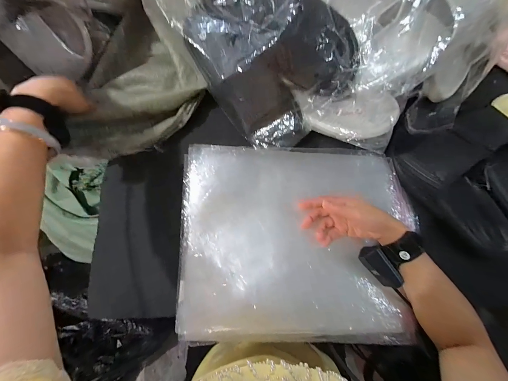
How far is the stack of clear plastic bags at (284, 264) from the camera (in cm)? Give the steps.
Endpoints: (181, 226), (417, 226)
True span ≈ 39.5 cm
Span in pixels = 417 - 181 = 236 px
Focal length ≈ 220 px
Depth = focal length * true span / span in pixels = 220 * 39.5 / 236 = 36.8 cm
